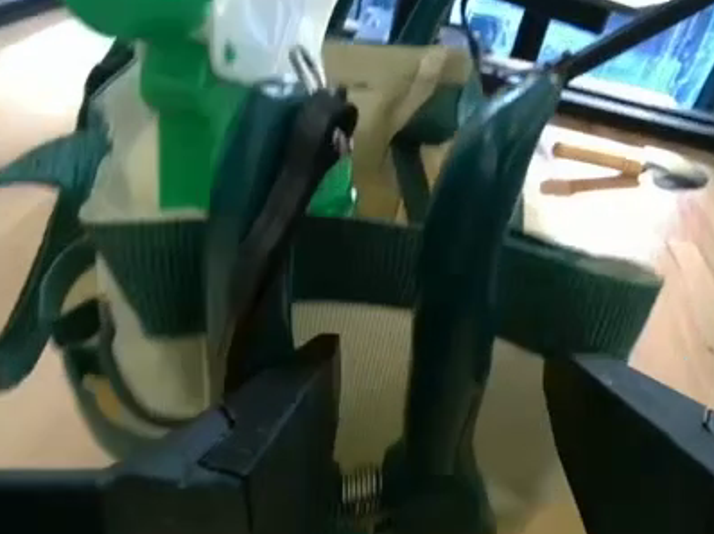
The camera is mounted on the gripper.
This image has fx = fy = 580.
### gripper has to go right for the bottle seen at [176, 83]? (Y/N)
N

